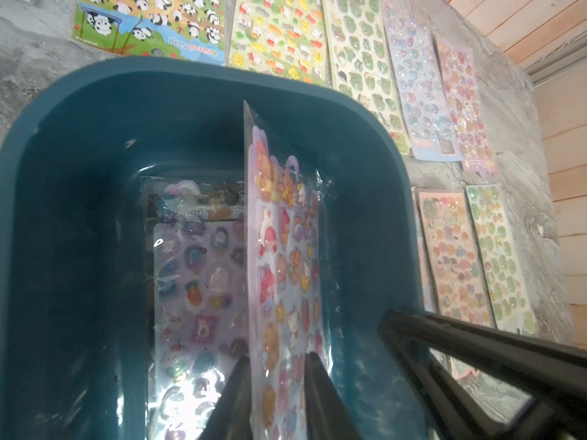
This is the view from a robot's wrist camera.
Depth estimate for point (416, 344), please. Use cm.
about 12.1 cm

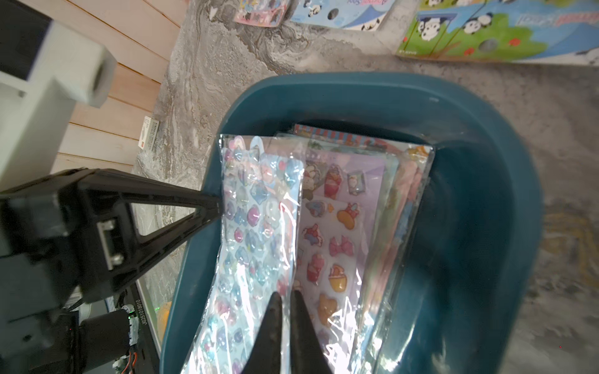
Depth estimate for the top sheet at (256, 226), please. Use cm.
about 13.0 cm

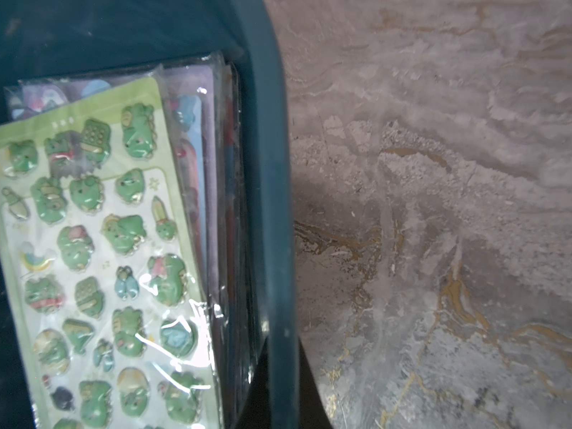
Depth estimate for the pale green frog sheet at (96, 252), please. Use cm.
about 9.7 cm

